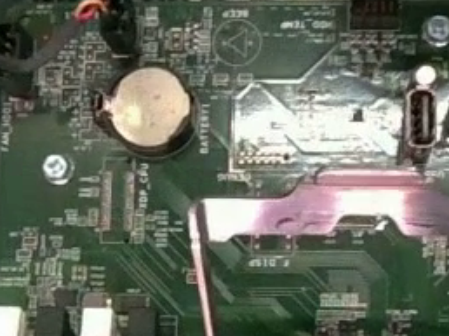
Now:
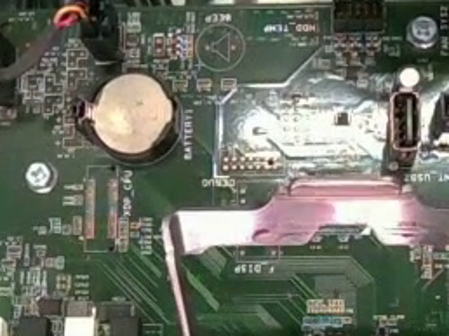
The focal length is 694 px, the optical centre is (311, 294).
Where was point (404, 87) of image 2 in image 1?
[420, 85]
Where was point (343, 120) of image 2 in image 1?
[358, 117]
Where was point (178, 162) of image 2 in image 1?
[194, 156]
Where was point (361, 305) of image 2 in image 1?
[374, 299]
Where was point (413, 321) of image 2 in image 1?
[425, 316]
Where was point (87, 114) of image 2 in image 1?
[105, 106]
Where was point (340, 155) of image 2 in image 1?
[354, 152]
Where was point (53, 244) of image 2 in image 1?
[69, 235]
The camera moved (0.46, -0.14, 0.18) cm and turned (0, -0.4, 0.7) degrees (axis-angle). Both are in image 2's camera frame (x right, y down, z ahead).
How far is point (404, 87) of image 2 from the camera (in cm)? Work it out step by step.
Same point in image 1: (420, 85)
Lens distortion: small
Corrected for the turn = (420, 85) rotated by (0, 0.4, -0.7) degrees = (422, 83)
Parallax in x = 422 - 404 = 18 px
Pixels from centre = 422 - 311 = 111 px
Depth = (focal length * move right - pixels from centre * move ahead) / parallax = (694 * 0.46 - 111 * 0.18) / 18 = (319.24 - 19.98) / 18 = 299.26 / 18 = 16.6 cm
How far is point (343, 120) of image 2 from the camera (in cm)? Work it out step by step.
Same point in image 1: (358, 117)
Lens distortion: small
Corrected for the turn = (358, 117) rotated by (0, 0.4, -0.7) degrees = (361, 116)
Parallax in x = 361 - 343 = 18 px
Pixels from centre = 361 - 311 = 50 px
Depth = (focal length * move right - pixels from centre * move ahead) / parallax = (694 * 0.46 - 50 * 0.18) / 18 = (319.24 - 9) / 18 = 310.24 / 18 = 17.2 cm
